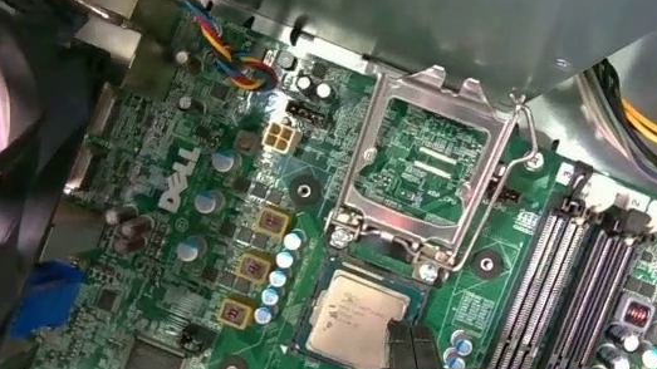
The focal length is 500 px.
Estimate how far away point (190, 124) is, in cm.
19.0
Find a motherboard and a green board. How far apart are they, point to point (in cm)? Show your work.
Motherboard: pixel (259, 227), depth ≈ 18.3 cm
Green board: pixel (163, 293), depth ≈ 19.0 cm
Gap in the image plane ≈ 4.7 cm
Depth gap = 19.0 - 18.3 = 0.7 cm
Distance = sqrt(gap in the image plane^2 + depth gap^2) = sqrt(4.7^2 + 0.7^2) = 4.8 cm
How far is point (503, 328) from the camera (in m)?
0.189
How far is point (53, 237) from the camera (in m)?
0.160
